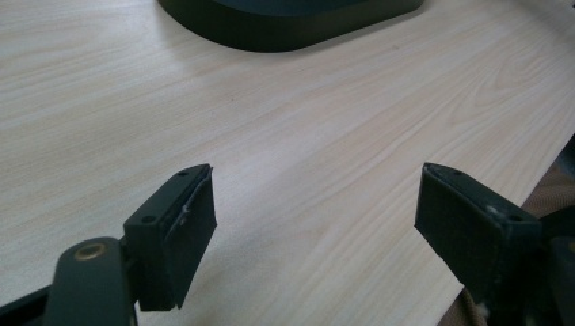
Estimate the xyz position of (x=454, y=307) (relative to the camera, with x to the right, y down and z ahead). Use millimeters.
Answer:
(90, 78, 156)

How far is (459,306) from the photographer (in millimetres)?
156

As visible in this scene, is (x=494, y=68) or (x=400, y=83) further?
(x=494, y=68)

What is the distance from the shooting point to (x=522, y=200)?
198 millimetres

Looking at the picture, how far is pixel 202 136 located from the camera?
0.163m

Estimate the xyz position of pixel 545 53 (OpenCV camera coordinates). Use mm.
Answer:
(282, -118, 316)

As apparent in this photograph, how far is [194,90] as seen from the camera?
17.7 centimetres

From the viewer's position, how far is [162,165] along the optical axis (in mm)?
149

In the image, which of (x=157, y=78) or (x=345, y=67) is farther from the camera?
(x=345, y=67)

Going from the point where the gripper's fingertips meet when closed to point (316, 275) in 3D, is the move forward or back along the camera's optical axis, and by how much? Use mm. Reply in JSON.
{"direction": "forward", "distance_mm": 28}

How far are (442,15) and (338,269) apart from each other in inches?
11.48

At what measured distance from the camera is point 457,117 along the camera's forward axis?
225 mm

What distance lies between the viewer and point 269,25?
189mm

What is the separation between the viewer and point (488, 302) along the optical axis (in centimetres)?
6.9

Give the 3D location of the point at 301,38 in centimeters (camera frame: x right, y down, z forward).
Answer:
(1.1, -8.9, 21.1)

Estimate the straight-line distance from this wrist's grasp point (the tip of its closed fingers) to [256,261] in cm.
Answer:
5.2

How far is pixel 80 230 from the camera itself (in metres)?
0.125

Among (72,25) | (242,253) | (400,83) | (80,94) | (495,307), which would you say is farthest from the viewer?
(400,83)

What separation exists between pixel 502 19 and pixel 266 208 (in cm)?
36.5

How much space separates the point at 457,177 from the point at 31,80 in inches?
7.99

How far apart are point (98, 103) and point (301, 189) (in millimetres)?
119

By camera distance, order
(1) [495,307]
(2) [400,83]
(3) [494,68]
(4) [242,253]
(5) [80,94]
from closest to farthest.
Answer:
(1) [495,307]
(4) [242,253]
(5) [80,94]
(2) [400,83]
(3) [494,68]

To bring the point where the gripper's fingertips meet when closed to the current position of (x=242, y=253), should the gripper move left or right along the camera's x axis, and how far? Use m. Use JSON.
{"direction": "left", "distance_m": 0.031}

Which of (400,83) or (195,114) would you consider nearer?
(195,114)

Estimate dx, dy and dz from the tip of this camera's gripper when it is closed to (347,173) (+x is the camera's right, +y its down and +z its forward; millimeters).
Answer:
(26, 0, 62)

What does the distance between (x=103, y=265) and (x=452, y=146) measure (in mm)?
217
